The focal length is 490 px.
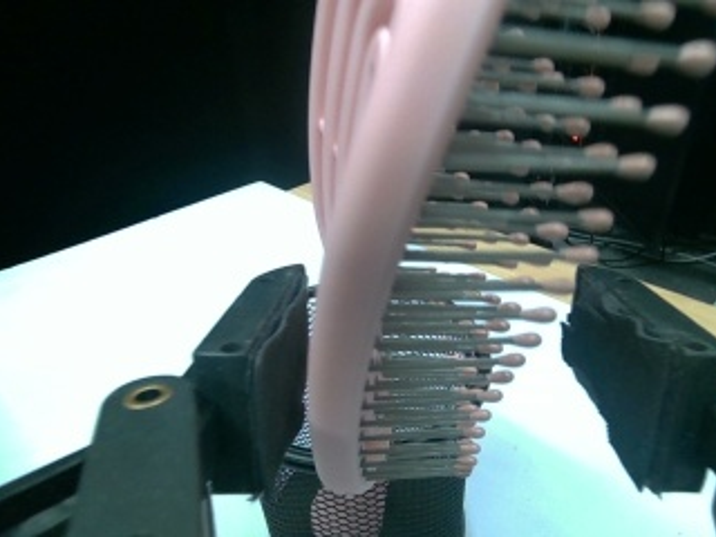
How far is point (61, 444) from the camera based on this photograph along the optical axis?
261mm

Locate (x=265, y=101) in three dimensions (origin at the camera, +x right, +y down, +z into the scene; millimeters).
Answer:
(-235, -428, 1272)

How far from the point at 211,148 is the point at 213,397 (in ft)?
4.061

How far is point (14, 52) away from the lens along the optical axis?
0.900m

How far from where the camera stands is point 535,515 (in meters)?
0.207

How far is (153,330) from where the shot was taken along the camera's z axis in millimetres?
340

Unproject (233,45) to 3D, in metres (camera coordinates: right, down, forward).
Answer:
(-0.289, -0.523, 1.165)

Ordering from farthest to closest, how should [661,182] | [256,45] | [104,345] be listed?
[661,182], [256,45], [104,345]

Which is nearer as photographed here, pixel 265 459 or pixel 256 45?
pixel 265 459

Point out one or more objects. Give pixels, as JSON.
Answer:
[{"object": "brush", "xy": [374, 224]}]

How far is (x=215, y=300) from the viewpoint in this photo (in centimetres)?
36.5

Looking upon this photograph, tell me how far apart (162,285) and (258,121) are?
97.9cm

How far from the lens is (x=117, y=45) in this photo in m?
1.000

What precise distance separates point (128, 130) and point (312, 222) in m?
0.788

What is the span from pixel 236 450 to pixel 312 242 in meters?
0.369

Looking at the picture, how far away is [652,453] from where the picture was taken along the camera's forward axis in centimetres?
7.1

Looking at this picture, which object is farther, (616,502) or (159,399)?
(616,502)

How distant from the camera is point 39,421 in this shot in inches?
10.86
